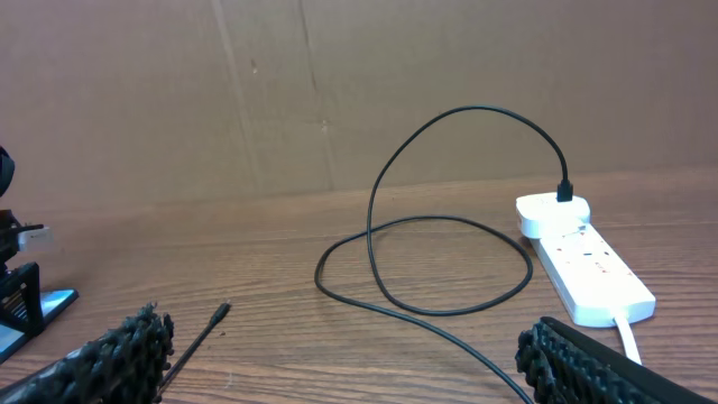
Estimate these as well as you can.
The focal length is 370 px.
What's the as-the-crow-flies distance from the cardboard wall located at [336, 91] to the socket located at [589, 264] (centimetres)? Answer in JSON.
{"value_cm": 42.9}
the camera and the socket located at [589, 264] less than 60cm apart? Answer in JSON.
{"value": true}
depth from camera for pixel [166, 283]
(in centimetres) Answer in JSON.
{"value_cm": 47.0}
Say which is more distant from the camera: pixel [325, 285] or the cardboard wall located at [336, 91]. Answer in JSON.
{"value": "cardboard wall located at [336, 91]"}
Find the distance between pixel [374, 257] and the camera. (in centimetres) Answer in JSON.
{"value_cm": 45.4}
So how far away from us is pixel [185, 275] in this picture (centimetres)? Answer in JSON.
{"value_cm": 48.3}
